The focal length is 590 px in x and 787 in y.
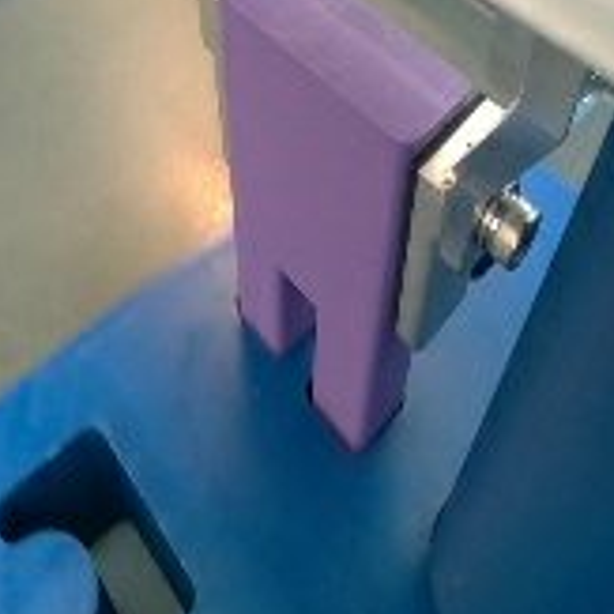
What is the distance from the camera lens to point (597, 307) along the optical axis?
0.078 m

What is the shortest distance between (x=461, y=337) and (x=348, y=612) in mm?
76

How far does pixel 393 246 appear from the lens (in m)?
0.126

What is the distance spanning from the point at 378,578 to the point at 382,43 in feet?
0.317

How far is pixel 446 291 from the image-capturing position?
0.136 m

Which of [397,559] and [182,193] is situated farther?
[182,193]

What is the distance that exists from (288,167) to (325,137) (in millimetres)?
18

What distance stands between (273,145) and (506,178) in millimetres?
56

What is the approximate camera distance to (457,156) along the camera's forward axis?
11.1cm

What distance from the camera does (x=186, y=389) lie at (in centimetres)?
17.1

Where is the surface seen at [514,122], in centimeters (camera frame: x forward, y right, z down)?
(10.8, 3.8, -2.5)

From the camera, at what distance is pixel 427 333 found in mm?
139

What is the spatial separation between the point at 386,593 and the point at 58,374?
103 mm

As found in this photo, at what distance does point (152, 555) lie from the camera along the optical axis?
19.0 centimetres

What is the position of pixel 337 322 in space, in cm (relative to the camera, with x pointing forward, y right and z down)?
(15.3, 0.8, 0.3)

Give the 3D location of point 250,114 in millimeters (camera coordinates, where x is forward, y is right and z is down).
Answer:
(144, -14, -35)

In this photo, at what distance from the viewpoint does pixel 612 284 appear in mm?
75

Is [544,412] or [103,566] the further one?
[103,566]

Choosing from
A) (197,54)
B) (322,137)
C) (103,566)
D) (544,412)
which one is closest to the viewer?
(544,412)

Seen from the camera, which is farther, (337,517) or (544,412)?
(337,517)

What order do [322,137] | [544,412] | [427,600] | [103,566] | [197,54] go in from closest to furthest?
[544,412], [322,137], [427,600], [103,566], [197,54]

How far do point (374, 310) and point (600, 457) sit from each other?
6.3cm

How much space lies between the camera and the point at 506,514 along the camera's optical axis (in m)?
0.108
